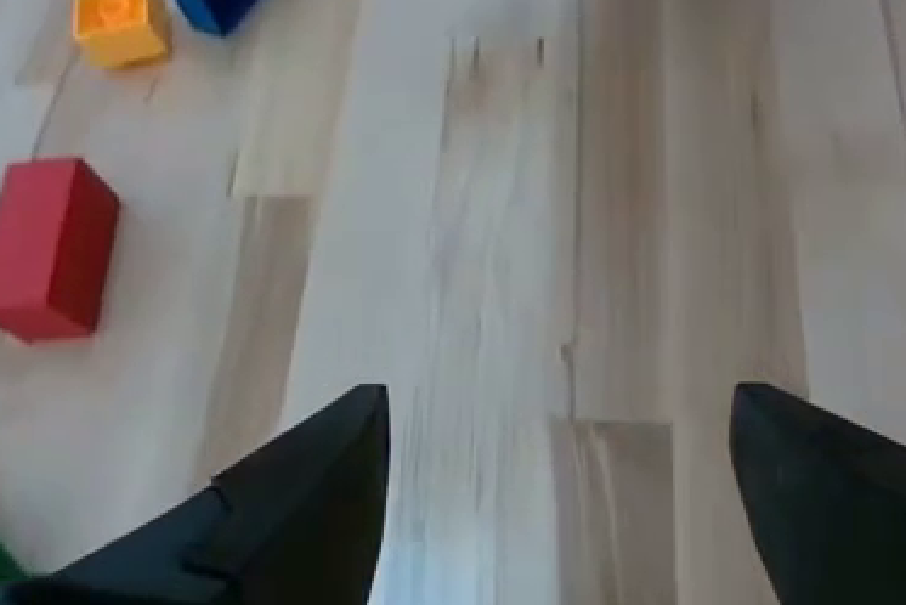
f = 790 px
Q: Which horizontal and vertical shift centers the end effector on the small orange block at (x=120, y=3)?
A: left: 16.8 centimetres / up: 5.5 centimetres
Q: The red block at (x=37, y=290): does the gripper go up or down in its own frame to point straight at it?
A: down
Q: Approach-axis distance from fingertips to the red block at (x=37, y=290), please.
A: 15.3 centimetres
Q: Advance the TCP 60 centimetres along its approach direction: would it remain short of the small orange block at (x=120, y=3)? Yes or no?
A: no
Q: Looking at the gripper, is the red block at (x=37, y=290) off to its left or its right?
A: left
